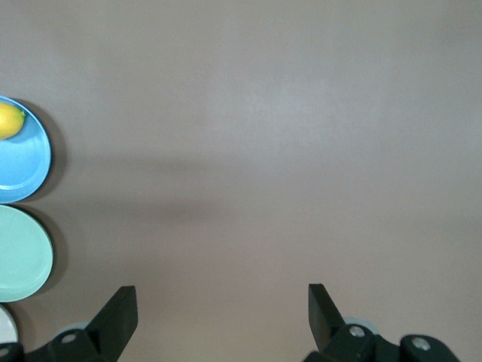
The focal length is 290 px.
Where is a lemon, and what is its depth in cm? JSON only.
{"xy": [8, 121], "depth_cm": 49.8}
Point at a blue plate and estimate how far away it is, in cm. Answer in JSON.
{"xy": [29, 164], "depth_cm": 55.3}
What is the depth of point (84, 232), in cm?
58.4
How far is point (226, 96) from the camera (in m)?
0.55
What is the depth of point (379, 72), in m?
0.55
